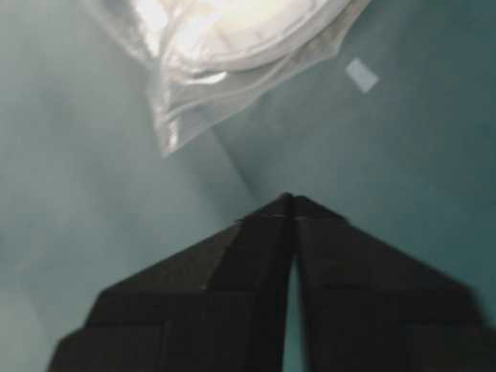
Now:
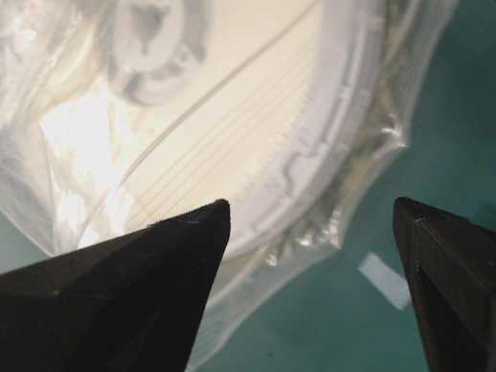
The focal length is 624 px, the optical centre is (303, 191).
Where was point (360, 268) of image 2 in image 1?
[346, 68]
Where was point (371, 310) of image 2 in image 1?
[348, 95]
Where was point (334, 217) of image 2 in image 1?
[337, 34]
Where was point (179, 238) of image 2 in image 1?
on the gripper
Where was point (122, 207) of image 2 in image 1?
[195, 26]
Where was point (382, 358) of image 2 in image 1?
[349, 126]
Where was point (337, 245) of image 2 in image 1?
[335, 53]
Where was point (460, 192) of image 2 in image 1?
[419, 18]
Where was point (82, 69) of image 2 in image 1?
out of view
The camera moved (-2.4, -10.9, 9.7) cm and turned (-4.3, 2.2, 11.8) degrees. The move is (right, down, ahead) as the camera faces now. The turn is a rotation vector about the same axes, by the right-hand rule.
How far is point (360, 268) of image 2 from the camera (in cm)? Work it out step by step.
Match in image 1: (346, 68)
Lens distortion: small
Corrected for the turn = (346, 68) rotated by (4.3, -2.2, -11.8) degrees = (291, 15)
Parallax in y = 15 − 268 = -253 px
Pixels from centre = 15 − 191 = -176 px
Depth = (focal length × move down − pixels from centre × move ahead) / parallax = (624 × (-10.9) − (-176) × 9.7) / (-253) = (-6801.6 − (-1707.2)) / (-253) = -5094.4 / (-253) = 20.1 cm
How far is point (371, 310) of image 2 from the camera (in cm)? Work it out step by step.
Match in image 1: (348, 95)
Lens distortion: small
Corrected for the turn = (348, 95) rotated by (4.3, -2.2, -11.8) degrees = (299, 42)
Parallax in y = 42 − 310 = -268 px
Pixels from centre = 42 − 191 = -149 px
Depth = (focal length × move down − pixels from centre × move ahead) / parallax = (624 × (-10.9) − (-149) × 9.7) / (-268) = (-6801.6 − (-1445.3)) / (-268) = -5356.3 / (-268) = 20.0 cm
